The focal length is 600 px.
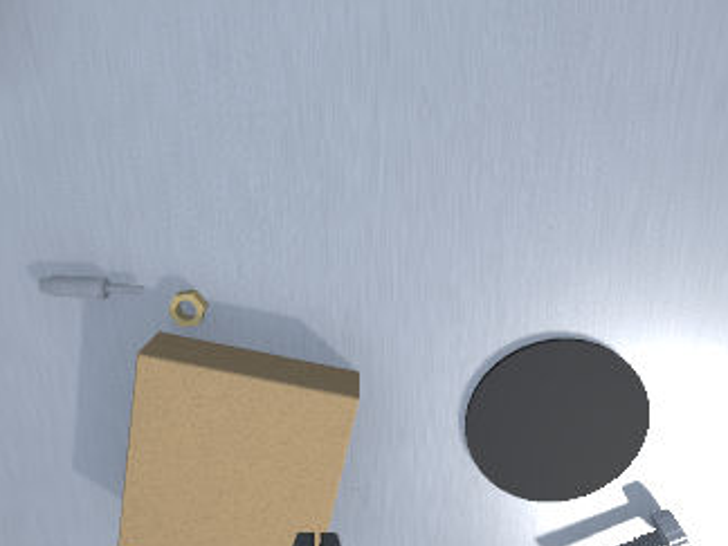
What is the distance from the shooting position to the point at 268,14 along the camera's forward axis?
0.268 m

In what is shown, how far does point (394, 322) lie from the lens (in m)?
0.299

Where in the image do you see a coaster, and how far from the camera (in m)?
[558,421], 0.308 m

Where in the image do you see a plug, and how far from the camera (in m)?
(84, 286), 0.282 m

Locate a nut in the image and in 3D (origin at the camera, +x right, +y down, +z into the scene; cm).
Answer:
(187, 317), at (-8.9, 2.4, 29.3)

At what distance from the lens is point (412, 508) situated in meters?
0.323

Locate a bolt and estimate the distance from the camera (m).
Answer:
(637, 544), 0.314 m

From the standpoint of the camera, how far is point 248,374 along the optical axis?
0.271 m

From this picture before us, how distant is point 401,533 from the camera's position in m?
0.327

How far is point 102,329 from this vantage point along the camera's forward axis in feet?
0.975

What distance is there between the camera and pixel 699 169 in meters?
0.286

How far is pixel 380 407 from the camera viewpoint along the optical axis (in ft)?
1.015

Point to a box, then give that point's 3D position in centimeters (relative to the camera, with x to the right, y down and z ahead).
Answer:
(232, 452), at (-6.4, 8.8, 27.7)
